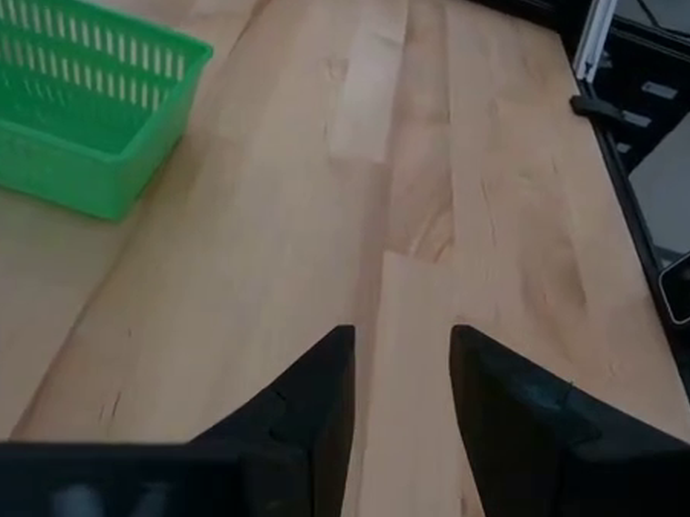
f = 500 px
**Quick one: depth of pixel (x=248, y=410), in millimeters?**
67 mm

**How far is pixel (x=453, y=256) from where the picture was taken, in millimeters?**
321 mm

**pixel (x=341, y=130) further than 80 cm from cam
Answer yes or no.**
No

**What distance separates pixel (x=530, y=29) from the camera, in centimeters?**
60.4 cm

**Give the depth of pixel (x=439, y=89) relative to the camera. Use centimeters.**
45.2 cm

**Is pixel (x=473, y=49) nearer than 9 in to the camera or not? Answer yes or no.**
No

